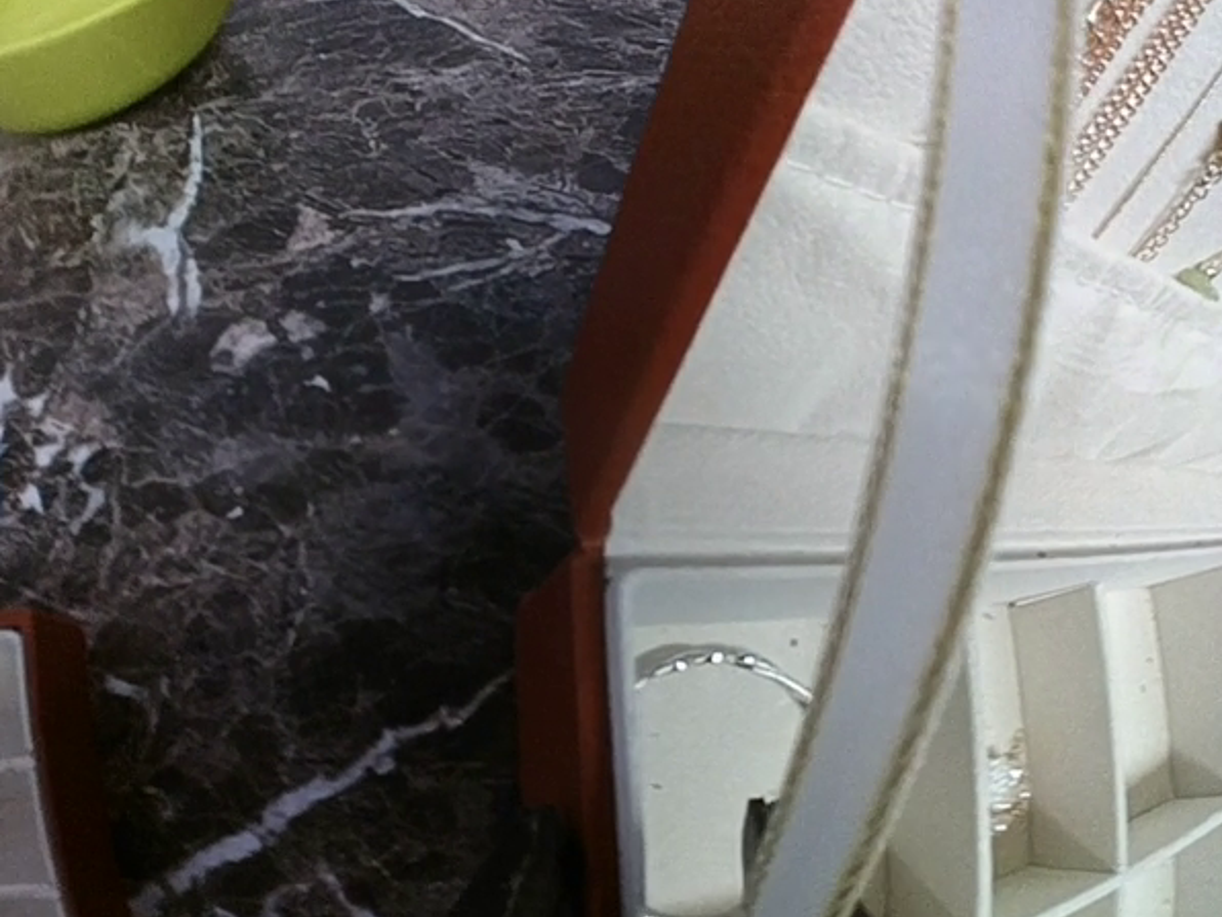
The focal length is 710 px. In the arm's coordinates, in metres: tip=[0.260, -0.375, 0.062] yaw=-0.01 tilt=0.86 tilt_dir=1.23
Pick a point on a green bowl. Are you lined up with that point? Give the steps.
Green bowl: at (93, 35)
Going straight down, the gripper lands at: (573, 802)
Gap right in the picture ≈ -0.135 m
Gap up in the picture ≈ 0.151 m
Picture right, in the arm's axes = (cos(yaw), sin(yaw)) = (cos(-0.01), sin(-0.01)) = (1.000, -0.010)
Picture up, in the arm's axes = (-sin(yaw), cos(yaw)) = (0.010, 1.000)
Move = gap right × picture right + gap up × picture up = -0.135 × (1.000, -0.010) + 0.151 × (0.010, 1.000) = (-0.133, 0.152) m
Goal = tip + move = (0.260, -0.375) + (-0.133, 0.152) = (0.127, -0.223) m
Distance to move = √((-0.133)² + 0.152²) = 0.202 m
Lined up (within 0.02 m)? 0.202 ≥ 0.02, so no
